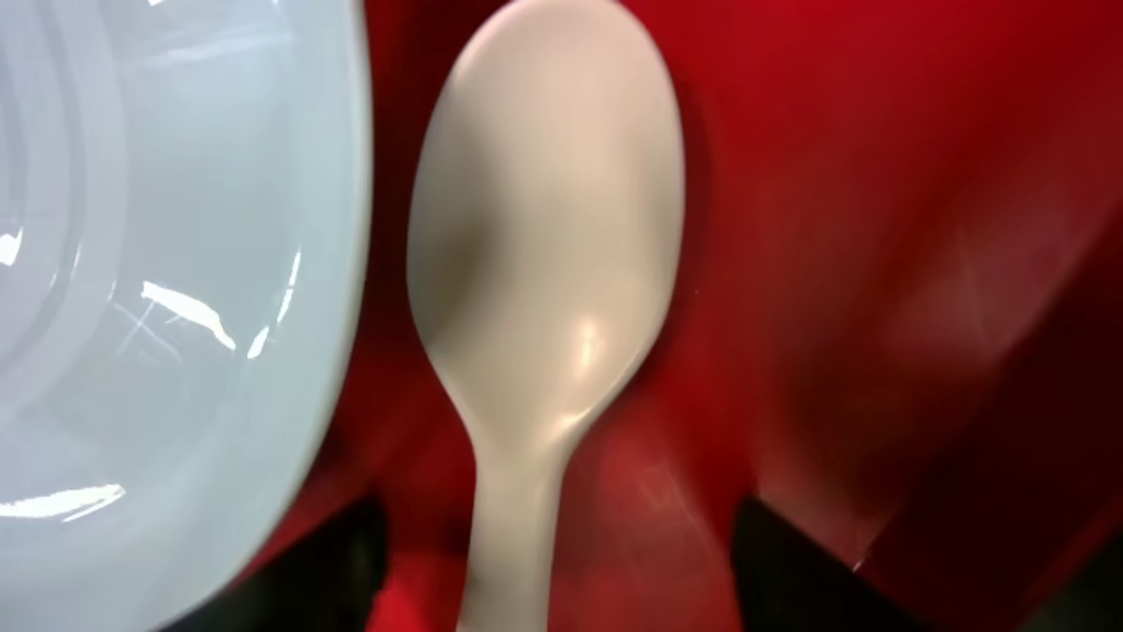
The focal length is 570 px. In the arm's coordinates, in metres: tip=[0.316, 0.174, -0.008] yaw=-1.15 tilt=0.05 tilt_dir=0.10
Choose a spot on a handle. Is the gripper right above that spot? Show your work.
Handle: at (504, 606)
Spot straight below the gripper: (555, 523)
Error right in the image ~ -0.009 m
Error up in the image ~ -0.007 m
Image right, in the arm's axes = (cos(yaw), sin(yaw)) = (cos(-1.15), sin(-1.15)) = (0.408, -0.913)
Image up, in the arm's axes = (-sin(yaw), cos(yaw)) = (0.913, 0.408)
Move = error right * image right + error up * image up = -0.009 * (0.408, -0.913) + (-0.007) * (0.913, 0.408) = (-0.010, 0.005) m
Goal = tip + move = (0.316, 0.174) + (-0.010, 0.005) = (0.306, 0.179) m
Distance to move = sqrt((-0.010)**2 + 0.005**2) = 0.011 m
Lined up (within 0.02 m)? 0.011 < 0.02, so yes
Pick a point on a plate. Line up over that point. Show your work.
Plate: at (185, 104)
Spot straight below the gripper: (555, 523)
Error right in the image ~ -0.047 m
Error up in the image ~ 0.066 m
Image right, in the arm's axes = (cos(yaw), sin(yaw)) = (cos(-1.15), sin(-1.15)) = (0.408, -0.913)
Image up, in the arm's axes = (-sin(yaw), cos(yaw)) = (0.913, 0.408)
Move = error right * image right + error up * image up = -0.047 * (0.408, -0.913) + 0.066 * (0.913, 0.408) = (0.041, 0.070) m
Goal = tip + move = (0.316, 0.174) + (0.041, 0.070) = (0.357, 0.244) m
Distance to move = sqrt(0.041**2 + 0.070**2) = 0.081 m
Lined up to begin with (within 0.02 m)? 0.081 >= 0.02, so no
